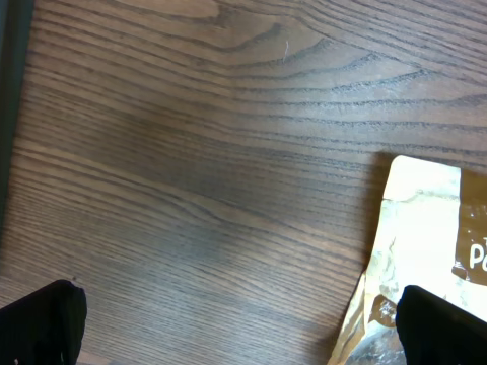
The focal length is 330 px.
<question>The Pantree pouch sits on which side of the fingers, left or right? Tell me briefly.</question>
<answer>The answer is right.</answer>
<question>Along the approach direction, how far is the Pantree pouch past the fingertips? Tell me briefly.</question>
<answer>Around 3.3 in to go.</answer>
